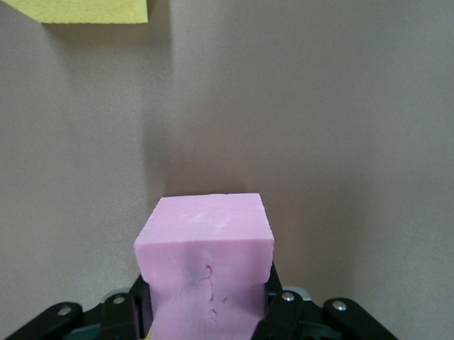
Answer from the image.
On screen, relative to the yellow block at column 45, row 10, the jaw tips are lower.
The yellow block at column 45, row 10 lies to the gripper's left.
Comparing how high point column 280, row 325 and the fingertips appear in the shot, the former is lower.
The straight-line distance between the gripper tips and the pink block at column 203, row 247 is 5.7 centimetres.
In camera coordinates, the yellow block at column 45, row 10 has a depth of 13.8 centimetres.
